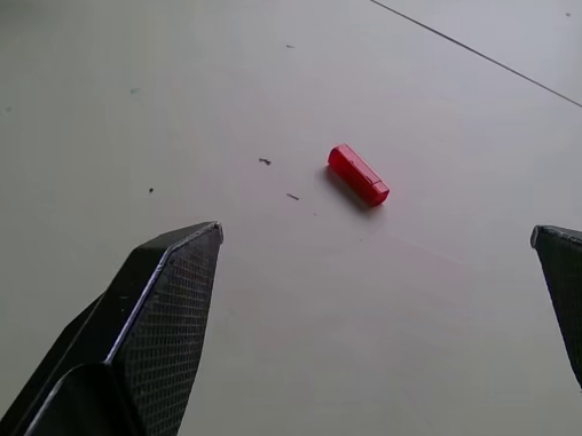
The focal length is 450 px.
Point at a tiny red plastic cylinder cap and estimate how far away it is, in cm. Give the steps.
Position in the image: (348, 165)
Endpoints: (332, 149), (383, 200)
Apparent size = √((383 - 332)² + (200 - 149)²) = 72 px
Physical size ≈ 3.3 cm
Depth = focal length · physical size / apparent size = 450 · 3.3 / 72 = 20.6 cm
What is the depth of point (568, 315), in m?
0.088
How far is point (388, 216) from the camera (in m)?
0.199
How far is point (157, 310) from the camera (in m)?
0.068
